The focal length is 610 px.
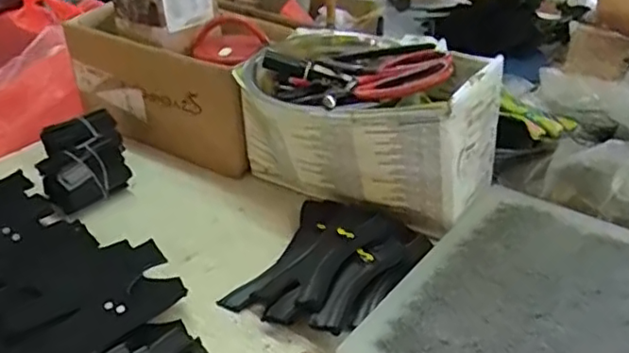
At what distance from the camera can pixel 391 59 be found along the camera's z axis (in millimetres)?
661

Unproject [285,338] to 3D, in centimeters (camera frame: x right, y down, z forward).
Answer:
(-2.6, 14.4, 54.5)

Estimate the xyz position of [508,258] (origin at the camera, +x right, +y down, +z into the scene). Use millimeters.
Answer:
(184, 77, 581)

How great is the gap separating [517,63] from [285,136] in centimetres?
52.6

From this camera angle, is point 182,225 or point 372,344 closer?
point 372,344

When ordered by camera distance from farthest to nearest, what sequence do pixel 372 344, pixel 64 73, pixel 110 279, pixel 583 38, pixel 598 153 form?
pixel 583 38, pixel 64 73, pixel 598 153, pixel 110 279, pixel 372 344

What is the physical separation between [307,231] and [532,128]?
0.911 ft

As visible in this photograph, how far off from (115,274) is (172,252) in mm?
79

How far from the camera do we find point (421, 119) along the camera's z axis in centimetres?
57.0

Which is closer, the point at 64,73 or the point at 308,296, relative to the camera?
the point at 308,296

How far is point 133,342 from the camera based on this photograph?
503 mm

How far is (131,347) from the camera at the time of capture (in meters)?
0.50

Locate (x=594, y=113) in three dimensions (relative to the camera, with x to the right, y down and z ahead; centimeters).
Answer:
(35.0, -7.8, 76.7)

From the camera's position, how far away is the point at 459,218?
0.64m

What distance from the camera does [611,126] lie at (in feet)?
2.50

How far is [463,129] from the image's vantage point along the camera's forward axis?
598 millimetres

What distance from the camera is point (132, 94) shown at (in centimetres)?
78.0

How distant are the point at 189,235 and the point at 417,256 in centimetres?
24.4

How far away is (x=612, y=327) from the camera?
19.81 inches

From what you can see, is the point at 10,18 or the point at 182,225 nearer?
the point at 182,225

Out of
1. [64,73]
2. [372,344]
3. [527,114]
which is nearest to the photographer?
[372,344]

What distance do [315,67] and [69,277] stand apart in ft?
1.05

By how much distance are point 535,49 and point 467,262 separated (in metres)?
0.57
